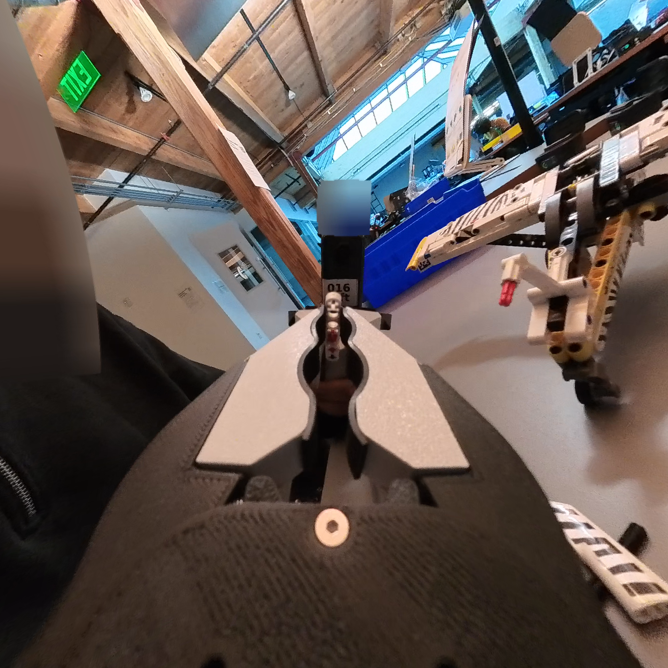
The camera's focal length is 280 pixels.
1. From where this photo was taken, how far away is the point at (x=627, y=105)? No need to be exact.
approx. 49 cm
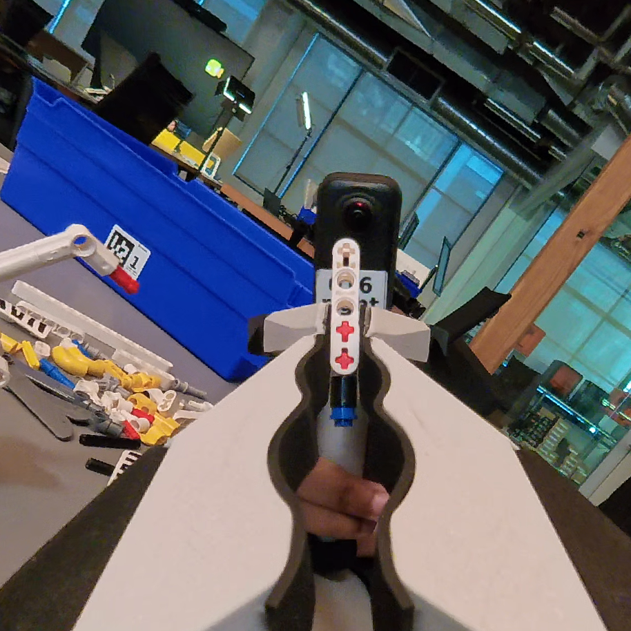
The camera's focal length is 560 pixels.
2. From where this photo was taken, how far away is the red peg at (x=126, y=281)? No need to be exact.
approx. 19 cm
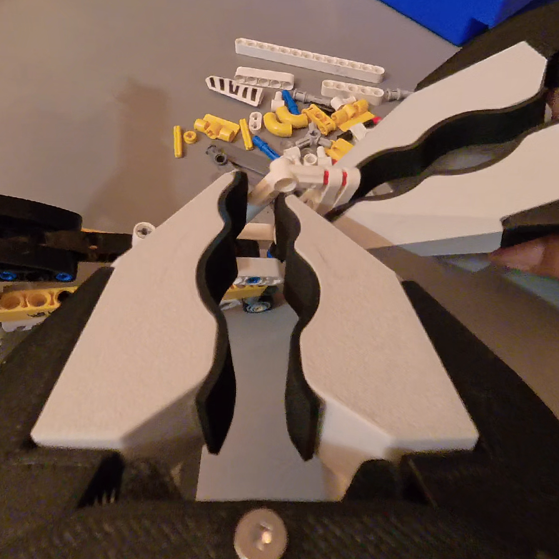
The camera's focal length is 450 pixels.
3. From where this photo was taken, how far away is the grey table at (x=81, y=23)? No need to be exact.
approx. 30 cm
